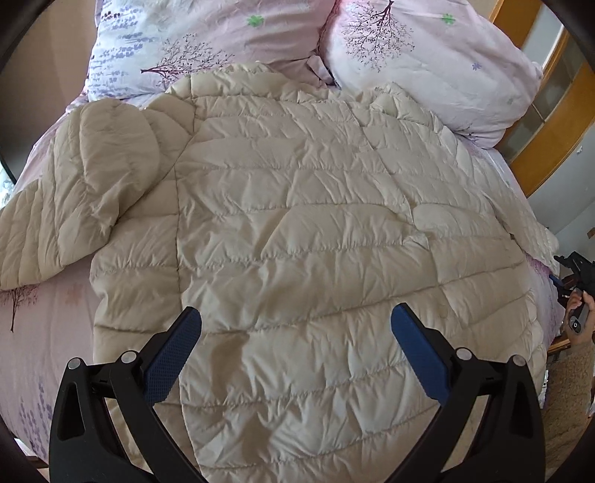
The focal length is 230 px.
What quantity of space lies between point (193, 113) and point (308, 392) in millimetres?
292

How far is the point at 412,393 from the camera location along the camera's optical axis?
0.395 ft

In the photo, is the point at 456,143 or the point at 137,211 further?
the point at 456,143

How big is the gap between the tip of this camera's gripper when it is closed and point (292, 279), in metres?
0.021

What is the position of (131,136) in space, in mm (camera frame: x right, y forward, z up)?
(-158, 160, 101)

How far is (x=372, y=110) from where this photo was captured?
28.9cm

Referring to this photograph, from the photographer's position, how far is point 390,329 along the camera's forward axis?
14.0 centimetres

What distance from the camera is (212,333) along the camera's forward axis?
12.8 centimetres

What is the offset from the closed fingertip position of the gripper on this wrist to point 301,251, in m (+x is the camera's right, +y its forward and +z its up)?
(0.003, 0.028, 0.028)

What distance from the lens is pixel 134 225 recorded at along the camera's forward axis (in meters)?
0.142

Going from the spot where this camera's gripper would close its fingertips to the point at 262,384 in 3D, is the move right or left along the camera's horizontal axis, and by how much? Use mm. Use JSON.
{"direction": "left", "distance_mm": 20}

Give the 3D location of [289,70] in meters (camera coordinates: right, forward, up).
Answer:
(-0.011, 0.285, 0.268)

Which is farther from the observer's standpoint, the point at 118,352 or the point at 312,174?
the point at 312,174

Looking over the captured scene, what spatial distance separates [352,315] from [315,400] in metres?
0.061

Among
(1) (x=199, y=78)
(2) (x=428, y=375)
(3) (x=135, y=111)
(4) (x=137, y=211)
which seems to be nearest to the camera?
(2) (x=428, y=375)

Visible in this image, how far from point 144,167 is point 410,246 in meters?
0.236

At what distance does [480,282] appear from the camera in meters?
0.176

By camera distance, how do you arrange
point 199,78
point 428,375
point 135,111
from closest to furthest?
point 428,375 < point 135,111 < point 199,78

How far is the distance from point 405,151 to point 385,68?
7.07 inches

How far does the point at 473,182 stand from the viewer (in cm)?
28.9

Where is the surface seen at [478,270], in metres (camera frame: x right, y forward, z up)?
(0.192, 0.185, -0.030)

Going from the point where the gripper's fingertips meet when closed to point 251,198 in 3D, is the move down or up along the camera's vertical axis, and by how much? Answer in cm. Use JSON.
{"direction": "up", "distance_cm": 6.9}

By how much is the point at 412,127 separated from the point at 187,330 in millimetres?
389

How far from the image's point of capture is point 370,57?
0.276 meters

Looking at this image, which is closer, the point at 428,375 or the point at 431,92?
the point at 428,375

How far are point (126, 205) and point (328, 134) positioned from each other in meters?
0.219

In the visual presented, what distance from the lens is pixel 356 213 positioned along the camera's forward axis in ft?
0.610
